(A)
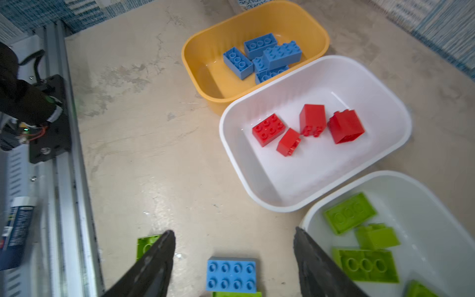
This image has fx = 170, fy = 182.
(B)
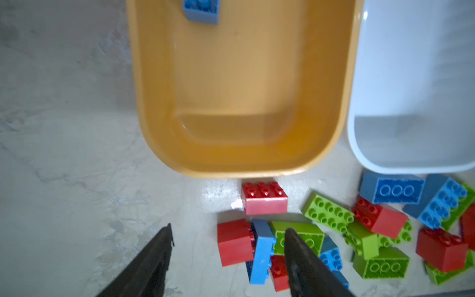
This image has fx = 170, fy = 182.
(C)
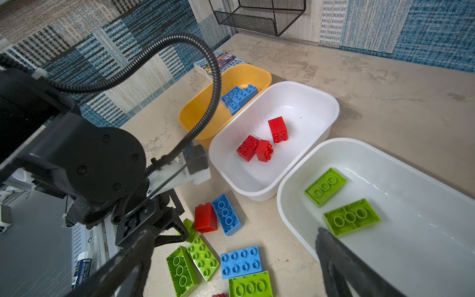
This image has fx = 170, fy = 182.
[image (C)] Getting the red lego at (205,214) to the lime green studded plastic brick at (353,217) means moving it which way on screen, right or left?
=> Right.
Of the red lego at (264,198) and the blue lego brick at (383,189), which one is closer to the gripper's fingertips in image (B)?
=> The red lego.
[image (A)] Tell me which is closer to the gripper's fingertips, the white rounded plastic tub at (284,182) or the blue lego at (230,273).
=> The blue lego.
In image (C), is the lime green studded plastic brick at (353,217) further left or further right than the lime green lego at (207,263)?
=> Right.
